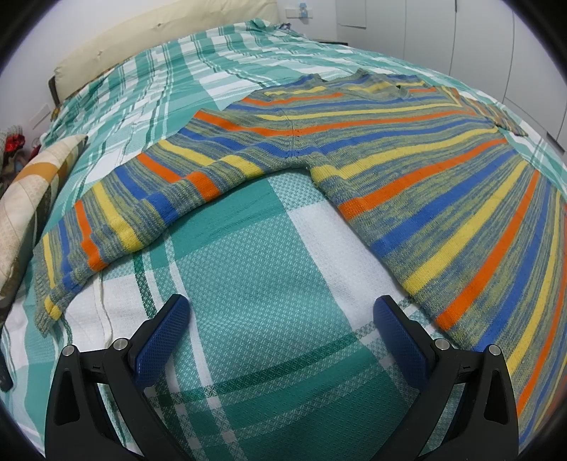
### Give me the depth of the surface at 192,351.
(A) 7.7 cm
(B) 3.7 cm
(A) 7.7 cm

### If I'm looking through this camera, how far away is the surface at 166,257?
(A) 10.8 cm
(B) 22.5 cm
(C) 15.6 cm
(A) 10.8 cm

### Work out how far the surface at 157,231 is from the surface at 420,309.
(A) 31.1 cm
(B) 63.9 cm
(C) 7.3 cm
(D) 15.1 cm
(D) 15.1 cm

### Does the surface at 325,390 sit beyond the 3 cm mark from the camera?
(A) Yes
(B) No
(A) Yes

